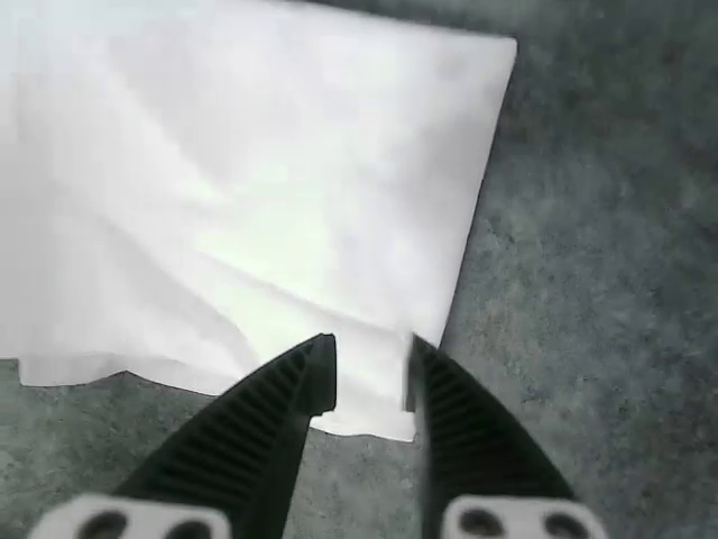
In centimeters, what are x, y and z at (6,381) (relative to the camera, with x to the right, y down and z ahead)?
(-16.6, 5.1, 23.0)

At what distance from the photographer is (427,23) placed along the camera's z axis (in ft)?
0.579

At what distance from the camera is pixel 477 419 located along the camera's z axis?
99 millimetres

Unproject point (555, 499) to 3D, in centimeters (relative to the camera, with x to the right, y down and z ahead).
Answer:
(2.9, 3.6, 8.1)

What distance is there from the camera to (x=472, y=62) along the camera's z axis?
0.180 metres

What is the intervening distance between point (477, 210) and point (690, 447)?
5.74 inches

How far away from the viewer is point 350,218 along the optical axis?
7.82 inches

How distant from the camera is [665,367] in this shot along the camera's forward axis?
0.695 feet

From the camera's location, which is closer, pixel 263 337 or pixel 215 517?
pixel 215 517

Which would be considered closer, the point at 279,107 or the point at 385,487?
the point at 279,107

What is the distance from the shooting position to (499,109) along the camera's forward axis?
184 mm

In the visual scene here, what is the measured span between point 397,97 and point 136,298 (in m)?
0.136

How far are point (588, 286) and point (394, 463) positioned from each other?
117 millimetres

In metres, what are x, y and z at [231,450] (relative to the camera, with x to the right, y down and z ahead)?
(-0.025, 0.032, 0.090)

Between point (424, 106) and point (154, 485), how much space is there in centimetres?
15.0

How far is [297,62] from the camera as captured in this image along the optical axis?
18.2cm

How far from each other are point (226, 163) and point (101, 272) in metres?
0.072

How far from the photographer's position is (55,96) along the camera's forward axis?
0.190 m

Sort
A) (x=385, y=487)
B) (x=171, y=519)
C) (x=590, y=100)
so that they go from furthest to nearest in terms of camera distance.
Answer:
(x=385, y=487)
(x=590, y=100)
(x=171, y=519)

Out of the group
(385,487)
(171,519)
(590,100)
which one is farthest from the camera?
(385,487)

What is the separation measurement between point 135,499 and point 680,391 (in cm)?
21.8

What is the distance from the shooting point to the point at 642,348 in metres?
0.209

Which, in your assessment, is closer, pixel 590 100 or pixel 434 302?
pixel 590 100
